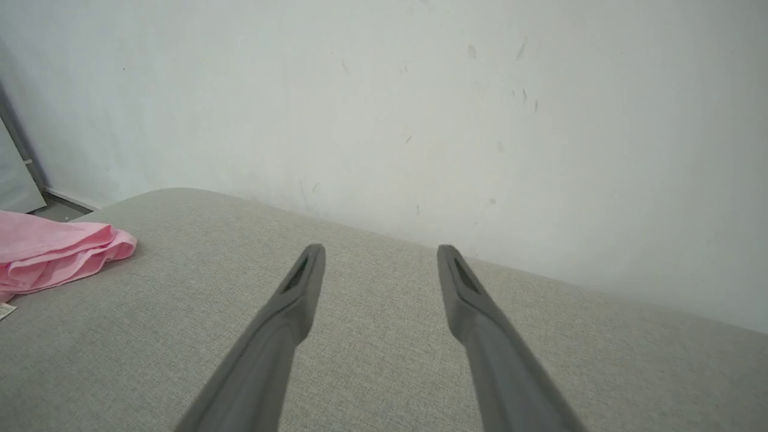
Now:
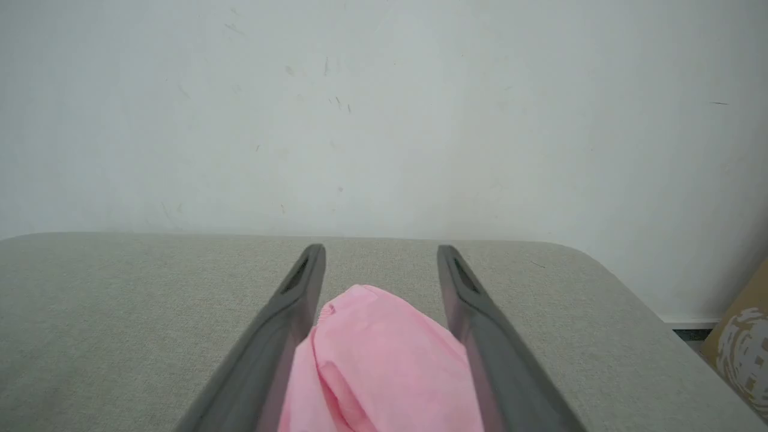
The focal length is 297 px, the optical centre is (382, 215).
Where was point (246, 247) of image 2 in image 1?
[381, 254]
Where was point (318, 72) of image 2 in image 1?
[507, 58]
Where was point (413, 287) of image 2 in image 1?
[610, 385]
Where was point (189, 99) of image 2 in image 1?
[349, 77]
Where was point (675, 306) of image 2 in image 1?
out of view
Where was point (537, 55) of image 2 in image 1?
out of view
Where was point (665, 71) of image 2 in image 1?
out of view
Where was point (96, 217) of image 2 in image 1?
[242, 179]
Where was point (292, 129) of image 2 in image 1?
[453, 124]
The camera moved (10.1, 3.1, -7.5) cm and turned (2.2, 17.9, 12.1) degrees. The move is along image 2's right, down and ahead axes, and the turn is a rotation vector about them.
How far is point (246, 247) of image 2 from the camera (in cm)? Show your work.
Match in image 1: (381, 254)
Lens distortion: small
Without the rotation = (381, 254) rotated by (-2.2, -17.9, -12.1) degrees = (296, 277)
Parallax in x = 296 − 246 = 50 px
Pixels from centre = 296 − 382 = -86 px
Depth = (focal length × move right − pixels from centre × move ahead) / parallax = (297 × 10.1 − (-86) × (-7.5)) / 50 = (2999.7 − 645) / 50 = 2354.7 / 50 = 47.1 cm
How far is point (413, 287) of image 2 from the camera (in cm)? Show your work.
Match in image 1: (610, 385)
Lens distortion: too large to triangulate
Estimated depth ≈ 36.7 cm
